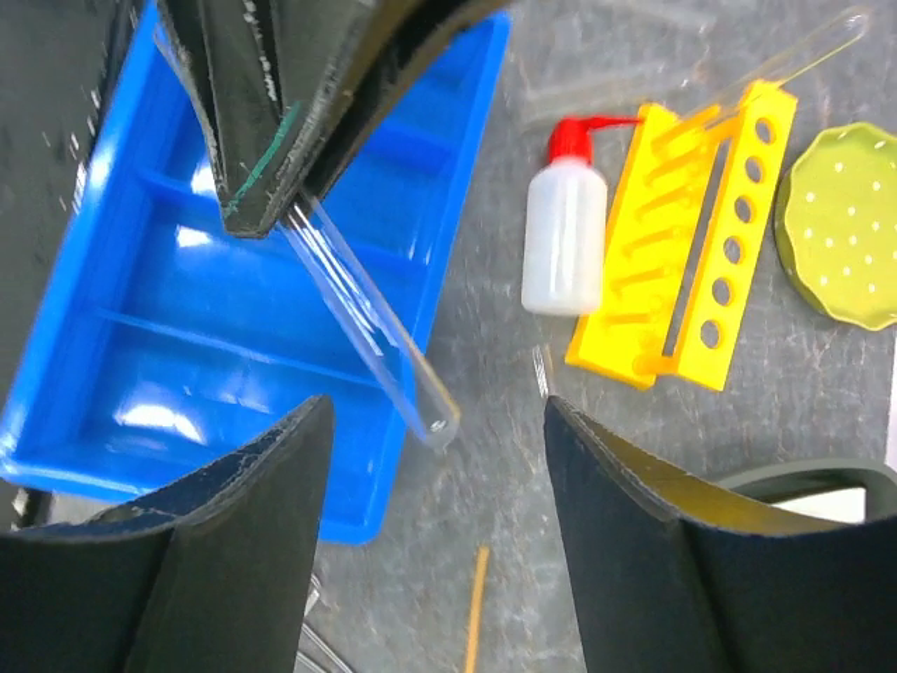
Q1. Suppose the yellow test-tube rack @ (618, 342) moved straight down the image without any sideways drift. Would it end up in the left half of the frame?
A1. No.

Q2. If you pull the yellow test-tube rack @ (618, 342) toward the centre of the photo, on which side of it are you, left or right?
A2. Left.

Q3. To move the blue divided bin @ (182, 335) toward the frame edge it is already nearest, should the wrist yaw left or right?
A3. Right.

